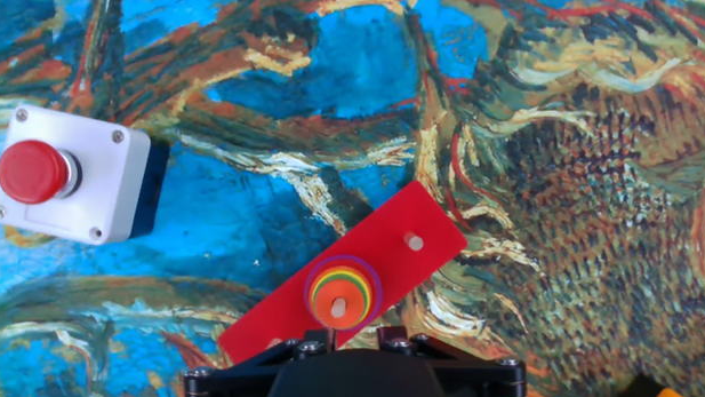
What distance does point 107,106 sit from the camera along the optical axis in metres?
0.362

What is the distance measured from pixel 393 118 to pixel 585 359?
214 mm

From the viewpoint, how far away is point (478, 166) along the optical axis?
358 millimetres

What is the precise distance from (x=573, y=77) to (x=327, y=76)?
0.170 meters

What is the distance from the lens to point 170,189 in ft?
1.184

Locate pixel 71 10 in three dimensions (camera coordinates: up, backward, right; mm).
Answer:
(130, -362, -195)

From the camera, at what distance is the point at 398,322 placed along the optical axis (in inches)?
14.15

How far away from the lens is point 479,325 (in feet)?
1.174

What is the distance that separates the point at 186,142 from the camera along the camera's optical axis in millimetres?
361

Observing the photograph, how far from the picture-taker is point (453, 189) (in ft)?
1.176

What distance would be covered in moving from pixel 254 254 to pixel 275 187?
49 millimetres

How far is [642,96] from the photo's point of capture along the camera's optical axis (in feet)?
1.169

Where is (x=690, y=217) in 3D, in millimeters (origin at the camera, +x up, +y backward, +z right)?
(-13, -356, 235)

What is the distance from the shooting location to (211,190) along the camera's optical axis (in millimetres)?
360

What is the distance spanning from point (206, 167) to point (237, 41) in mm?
90

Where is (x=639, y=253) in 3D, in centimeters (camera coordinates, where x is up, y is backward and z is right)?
(-3.8, -35.6, 19.9)

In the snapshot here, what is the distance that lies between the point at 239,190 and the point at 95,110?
0.114m

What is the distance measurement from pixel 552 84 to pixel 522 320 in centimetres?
16.5
